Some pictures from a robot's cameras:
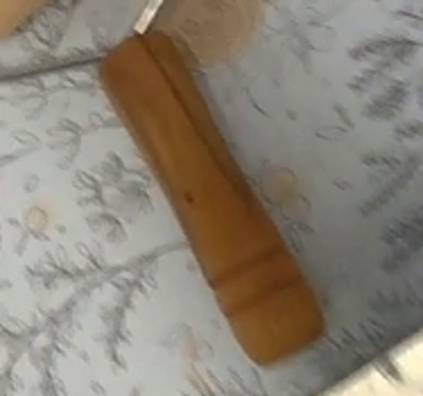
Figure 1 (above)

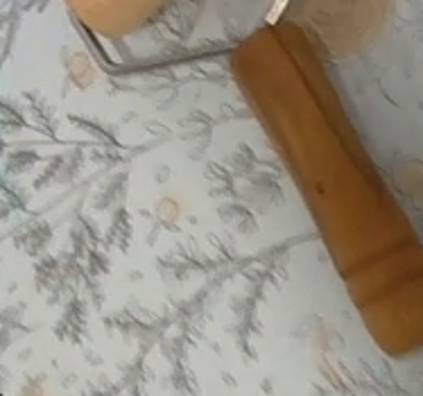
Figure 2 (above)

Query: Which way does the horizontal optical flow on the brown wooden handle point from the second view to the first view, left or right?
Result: left
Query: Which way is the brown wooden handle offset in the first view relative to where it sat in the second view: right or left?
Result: left
